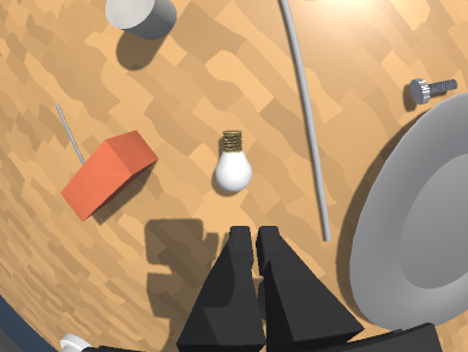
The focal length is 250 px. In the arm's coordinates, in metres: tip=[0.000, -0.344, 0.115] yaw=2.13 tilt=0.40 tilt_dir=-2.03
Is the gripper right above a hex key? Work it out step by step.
Hex key: pixel (70, 133)
Spot straight below the gripper: (258, 186)
Error right in the image ≈ -0.175 m
Error up in the image ≈ 0.039 m
Image right, in the arm's axes = (cos(yaw), sin(yaw)) = (cos(2.13), sin(2.13)) = (-0.531, 0.848)
Image up, in the arm's axes = (-sin(yaw), cos(yaw)) = (-0.848, -0.531)
Move = error right × image right + error up × image up = -0.175 × (-0.531, 0.848) + 0.039 × (-0.848, -0.531) = (0.060, -0.169) m
Goal = tip + move = (0.000, -0.344) + (0.060, -0.169) = (0.060, -0.513) m
Distance to move = √(0.060² + (-0.169)²) = 0.179 m
Lined up (within 0.02 m)? 0.179 ≥ 0.02, so no
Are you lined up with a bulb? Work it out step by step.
Bulb: pixel (233, 163)
Spot straight below the gripper: (258, 186)
Error right in the image ≈ -0.018 m
Error up in the image ≈ 0.022 m
Image right, in the arm's axes = (cos(yaw), sin(yaw)) = (cos(2.13), sin(2.13)) = (-0.531, 0.848)
Image up, in the arm's axes = (-sin(yaw), cos(yaw)) = (-0.848, -0.531)
Move = error right × image right + error up × image up = -0.018 × (-0.531, 0.848) + 0.022 × (-0.848, -0.531) = (-0.009, -0.027) m
Goal = tip + move = (0.000, -0.344) + (-0.009, -0.027) = (-0.009, -0.371) m
Distance to move = √((-0.009)² + (-0.027)²) = 0.028 m
Lined up (within 0.02 m)? 0.028 ≥ 0.02, so no
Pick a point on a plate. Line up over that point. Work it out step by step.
Plate: pixel (444, 214)
Spot straight below the gripper: (258, 186)
Error right in the image ≈ 0.179 m
Error up in the image ≈ -0.005 m
Image right, in the arm's axes = (cos(yaw), sin(yaw)) = (cos(2.13), sin(2.13)) = (-0.531, 0.848)
Image up, in the arm's axes = (-sin(yaw), cos(yaw)) = (-0.848, -0.531)
Move = error right × image right + error up × image up = 0.179 × (-0.531, 0.848) + (-0.005) × (-0.848, -0.531) = (-0.091, 0.154) m
Goal = tip + move = (0.000, -0.344) + (-0.091, 0.154) = (-0.091, -0.190) m
Distance to move = √((-0.091)² + 0.154²) = 0.179 m
Lined up to begin with (within 0.02 m)? 0.179 ≥ 0.02, so no
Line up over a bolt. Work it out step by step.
Bolt: pixel (423, 90)
Spot straight below the gripper: (258, 186)
Error right in the image ≈ 0.116 m
Error up in the image ≈ 0.090 m
Image right, in the arm's axes = (cos(yaw), sin(yaw)) = (cos(2.13), sin(2.13)) = (-0.531, 0.848)
Image up, in the arm's axes = (-sin(yaw), cos(yaw)) = (-0.848, -0.531)
Move = error right × image right + error up × image up = 0.116 × (-0.531, 0.848) + 0.090 × (-0.848, -0.531) = (-0.138, 0.051) m
Goal = tip + move = (0.000, -0.344) + (-0.138, 0.051) = (-0.138, -0.293) m
Distance to move = √((-0.138)² + 0.051²) = 0.147 m
Lined up to begin with (within 0.02 m)? 0.147 ≥ 0.02, so no
